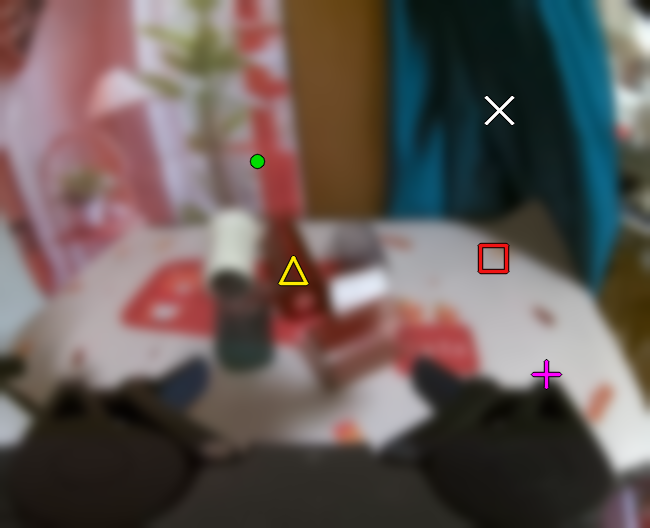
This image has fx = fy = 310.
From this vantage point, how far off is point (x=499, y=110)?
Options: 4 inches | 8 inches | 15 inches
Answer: 15 inches
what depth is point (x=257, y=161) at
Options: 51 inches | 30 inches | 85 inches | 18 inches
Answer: 30 inches
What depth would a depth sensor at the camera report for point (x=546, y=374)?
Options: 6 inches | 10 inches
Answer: 10 inches
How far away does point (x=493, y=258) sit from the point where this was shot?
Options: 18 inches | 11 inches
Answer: 18 inches
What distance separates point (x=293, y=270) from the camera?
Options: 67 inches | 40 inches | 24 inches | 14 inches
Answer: 14 inches
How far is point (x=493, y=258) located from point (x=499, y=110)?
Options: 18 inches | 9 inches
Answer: 9 inches
